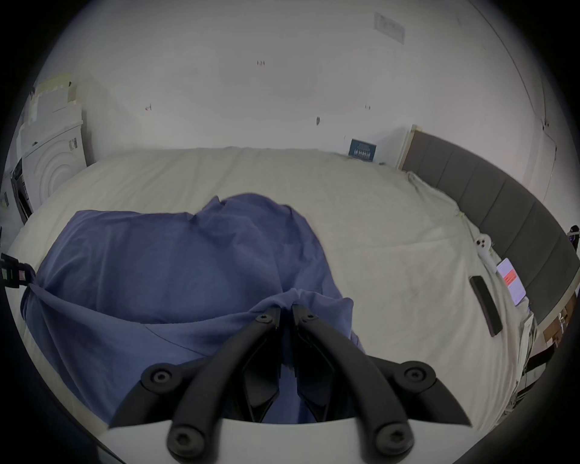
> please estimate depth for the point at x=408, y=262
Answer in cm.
26.0 cm
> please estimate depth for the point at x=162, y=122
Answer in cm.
64.6 cm
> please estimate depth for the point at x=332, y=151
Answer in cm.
89.2 cm
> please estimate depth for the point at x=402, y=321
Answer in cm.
17.6 cm
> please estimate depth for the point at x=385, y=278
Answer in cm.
22.9 cm
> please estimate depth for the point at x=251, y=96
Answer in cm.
66.4 cm
